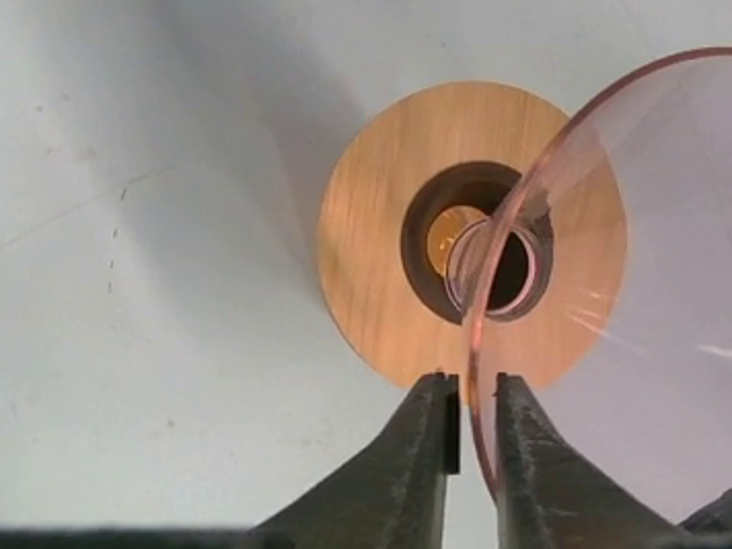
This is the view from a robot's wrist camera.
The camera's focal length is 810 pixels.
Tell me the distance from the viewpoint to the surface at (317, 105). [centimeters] The distance from the camera to the surface at (317, 105) is 42.5 cm.
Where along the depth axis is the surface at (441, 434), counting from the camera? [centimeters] By my estimate, the surface at (441, 434) is 11.6 cm from the camera.
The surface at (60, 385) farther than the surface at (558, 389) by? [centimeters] The distance from the camera to the surface at (60, 385) minus the distance to the surface at (558, 389) comes out to 19.2 cm.
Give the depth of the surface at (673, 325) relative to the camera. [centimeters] The depth at the surface at (673, 325) is 20.3 cm.
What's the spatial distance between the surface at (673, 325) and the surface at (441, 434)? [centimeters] Going straight from the surface at (673, 325) to the surface at (441, 434) covers 11.2 cm.
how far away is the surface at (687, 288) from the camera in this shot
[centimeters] The camera sees the surface at (687, 288) at a depth of 20.1 cm.
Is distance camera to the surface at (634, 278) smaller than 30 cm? Yes
